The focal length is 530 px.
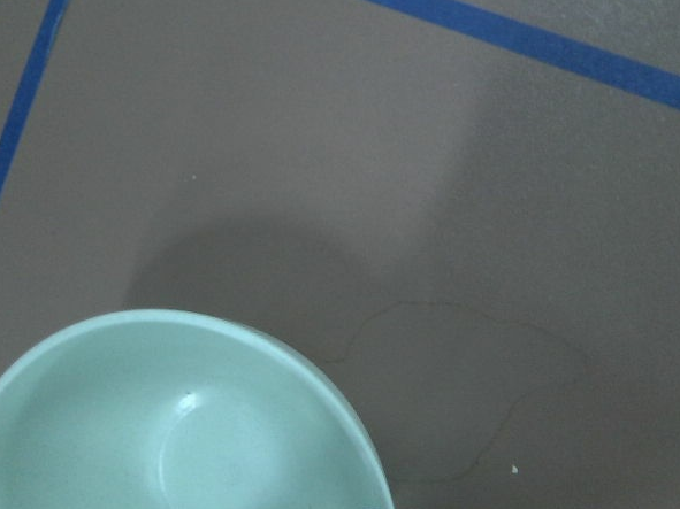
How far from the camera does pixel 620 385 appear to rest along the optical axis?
0.584 ft

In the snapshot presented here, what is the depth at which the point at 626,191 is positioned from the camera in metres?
0.177

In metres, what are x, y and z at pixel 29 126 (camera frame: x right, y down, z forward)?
(-0.134, -0.055, 0.229)

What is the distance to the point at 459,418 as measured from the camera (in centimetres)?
19.0

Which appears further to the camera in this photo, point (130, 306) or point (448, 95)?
point (130, 306)

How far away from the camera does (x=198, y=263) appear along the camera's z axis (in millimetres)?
212

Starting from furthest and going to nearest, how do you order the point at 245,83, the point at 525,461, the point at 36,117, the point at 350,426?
the point at 36,117
the point at 245,83
the point at 525,461
the point at 350,426

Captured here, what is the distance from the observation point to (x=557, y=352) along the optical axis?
0.598ft

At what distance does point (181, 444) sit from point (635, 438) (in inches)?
6.34

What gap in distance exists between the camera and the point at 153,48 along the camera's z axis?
21.5cm

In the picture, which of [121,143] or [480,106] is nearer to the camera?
[480,106]

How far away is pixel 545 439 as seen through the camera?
183 millimetres

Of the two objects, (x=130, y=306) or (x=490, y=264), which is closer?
(x=490, y=264)

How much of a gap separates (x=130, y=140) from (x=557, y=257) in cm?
17.1

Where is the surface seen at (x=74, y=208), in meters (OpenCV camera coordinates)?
(-0.112, -0.019, 0.225)

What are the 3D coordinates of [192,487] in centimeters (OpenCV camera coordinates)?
(-5.6, 8.8, 20.1)

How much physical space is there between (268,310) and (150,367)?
1.86 inches

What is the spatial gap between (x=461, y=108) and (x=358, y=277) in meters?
0.071

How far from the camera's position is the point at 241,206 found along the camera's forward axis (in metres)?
0.208

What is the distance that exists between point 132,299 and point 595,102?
19.0 cm

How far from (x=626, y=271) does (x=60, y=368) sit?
187mm

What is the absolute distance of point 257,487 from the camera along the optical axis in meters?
0.198

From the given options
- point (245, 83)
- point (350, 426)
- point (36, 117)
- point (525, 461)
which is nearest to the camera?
point (350, 426)
